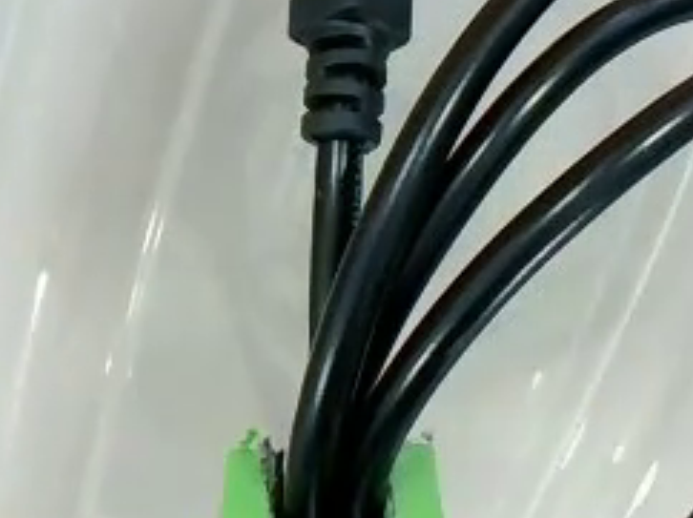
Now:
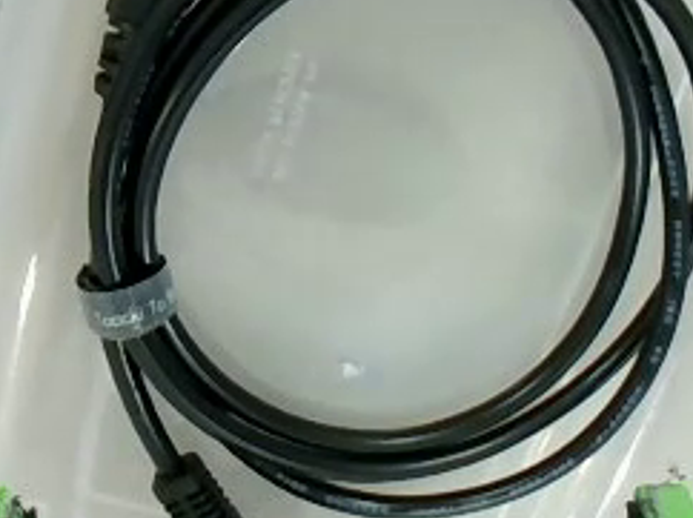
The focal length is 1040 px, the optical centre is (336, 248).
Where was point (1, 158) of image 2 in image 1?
[13, 173]
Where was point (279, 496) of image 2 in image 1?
out of view
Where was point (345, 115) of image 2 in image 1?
hidden
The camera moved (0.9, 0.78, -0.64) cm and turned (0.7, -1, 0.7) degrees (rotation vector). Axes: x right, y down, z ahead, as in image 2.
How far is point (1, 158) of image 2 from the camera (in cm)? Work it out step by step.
Same point in image 1: (13, 173)
Lens distortion: too large to triangulate
Estimated depth ≈ 22.9 cm
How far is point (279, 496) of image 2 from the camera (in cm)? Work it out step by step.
Same point in image 1: out of view, so can't triangulate
Estimated depth ≈ 28.0 cm
